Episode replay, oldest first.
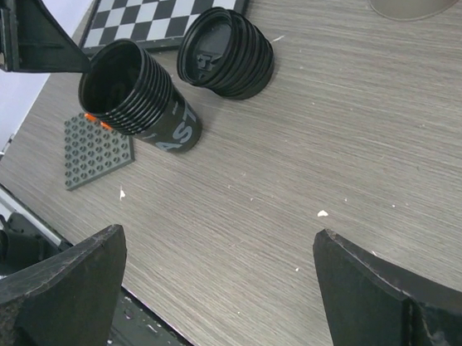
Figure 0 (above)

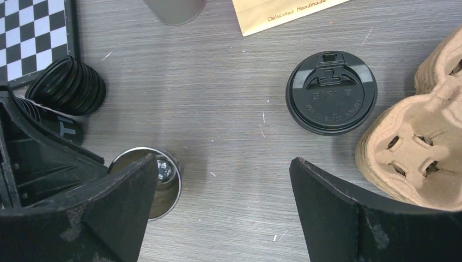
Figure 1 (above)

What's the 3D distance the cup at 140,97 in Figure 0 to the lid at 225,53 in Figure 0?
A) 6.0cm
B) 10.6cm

B

